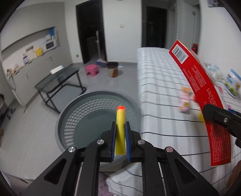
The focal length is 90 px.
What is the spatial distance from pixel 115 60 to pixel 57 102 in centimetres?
182.1

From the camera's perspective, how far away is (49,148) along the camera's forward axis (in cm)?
78.1

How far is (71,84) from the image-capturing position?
173.1 cm

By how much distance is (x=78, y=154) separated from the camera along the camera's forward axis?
6.6cm

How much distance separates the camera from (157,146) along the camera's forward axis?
157mm

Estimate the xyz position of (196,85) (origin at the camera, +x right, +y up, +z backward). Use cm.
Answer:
(11.0, 2.2, -10.0)

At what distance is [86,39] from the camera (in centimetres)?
233.1

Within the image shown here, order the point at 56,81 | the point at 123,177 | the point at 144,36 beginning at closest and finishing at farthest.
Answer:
1. the point at 123,177
2. the point at 56,81
3. the point at 144,36

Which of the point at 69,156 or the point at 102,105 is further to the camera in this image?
the point at 102,105

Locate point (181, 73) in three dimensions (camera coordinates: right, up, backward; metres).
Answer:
(0.314, 0.140, -0.388)

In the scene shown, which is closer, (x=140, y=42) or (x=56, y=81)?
(x=56, y=81)

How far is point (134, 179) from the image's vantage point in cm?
12.5

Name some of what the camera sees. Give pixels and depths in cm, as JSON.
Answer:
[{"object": "grey laundry basket", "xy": [84, 114], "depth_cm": 36.0}, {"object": "yellow foam dart", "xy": [120, 128], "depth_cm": 11.9}, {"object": "counter", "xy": [158, 84], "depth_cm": 31.1}]

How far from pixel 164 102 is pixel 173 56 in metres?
0.14

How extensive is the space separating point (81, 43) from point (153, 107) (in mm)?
2863

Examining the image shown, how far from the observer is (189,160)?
0.12m

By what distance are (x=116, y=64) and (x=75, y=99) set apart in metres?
1.59

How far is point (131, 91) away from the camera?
1.52 m
